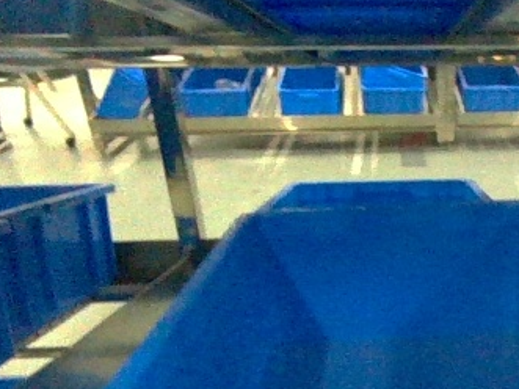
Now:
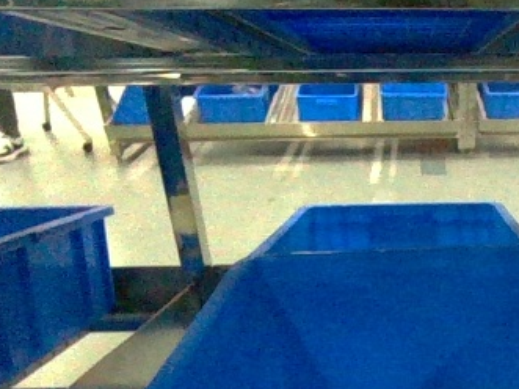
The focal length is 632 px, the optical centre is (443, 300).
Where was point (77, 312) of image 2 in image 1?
[84, 278]
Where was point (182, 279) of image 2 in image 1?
[179, 253]
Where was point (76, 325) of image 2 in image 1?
[83, 290]
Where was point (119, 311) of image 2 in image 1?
[119, 281]
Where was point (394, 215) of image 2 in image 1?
[375, 192]
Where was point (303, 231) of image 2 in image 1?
[293, 203]
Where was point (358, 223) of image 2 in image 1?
[342, 199]
